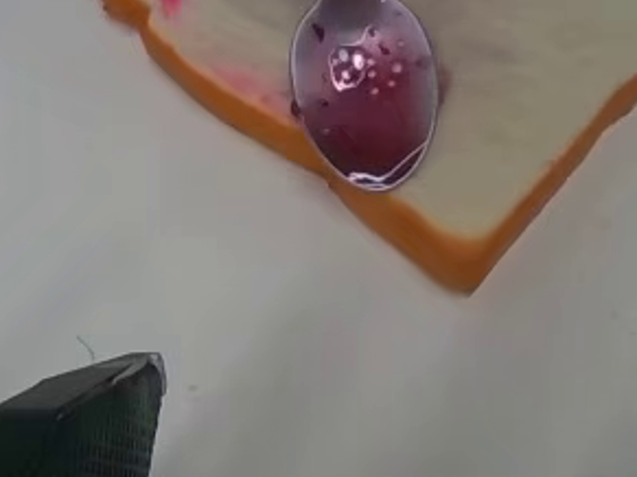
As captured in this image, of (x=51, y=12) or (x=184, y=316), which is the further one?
(x=51, y=12)

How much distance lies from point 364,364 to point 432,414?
0.016 m

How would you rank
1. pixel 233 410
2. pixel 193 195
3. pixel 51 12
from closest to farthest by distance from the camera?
pixel 233 410 → pixel 193 195 → pixel 51 12

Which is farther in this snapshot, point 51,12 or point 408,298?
point 51,12

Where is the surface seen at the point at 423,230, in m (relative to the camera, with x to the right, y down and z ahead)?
(0.020, -0.001, 0.166)

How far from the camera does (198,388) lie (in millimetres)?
162

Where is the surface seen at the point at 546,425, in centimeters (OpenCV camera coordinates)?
(4.2, 3.5, 15.4)

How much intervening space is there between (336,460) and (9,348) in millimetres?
66

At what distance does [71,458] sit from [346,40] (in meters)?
0.120

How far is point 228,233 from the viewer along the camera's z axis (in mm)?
182

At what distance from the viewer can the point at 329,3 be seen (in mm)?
180

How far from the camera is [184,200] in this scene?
187 mm

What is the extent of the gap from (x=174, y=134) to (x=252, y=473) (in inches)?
3.23

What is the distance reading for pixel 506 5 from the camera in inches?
7.83

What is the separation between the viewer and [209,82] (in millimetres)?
189

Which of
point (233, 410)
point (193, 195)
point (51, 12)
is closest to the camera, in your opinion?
point (233, 410)

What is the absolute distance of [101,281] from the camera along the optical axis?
0.579 ft

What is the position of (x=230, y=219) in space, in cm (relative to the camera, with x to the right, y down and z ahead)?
(-1.8, -0.3, 18.4)

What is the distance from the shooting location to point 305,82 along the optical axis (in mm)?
178

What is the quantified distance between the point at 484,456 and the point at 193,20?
0.370ft

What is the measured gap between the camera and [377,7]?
7.08 inches

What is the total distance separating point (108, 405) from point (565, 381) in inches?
3.91

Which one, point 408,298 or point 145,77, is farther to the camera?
point 145,77
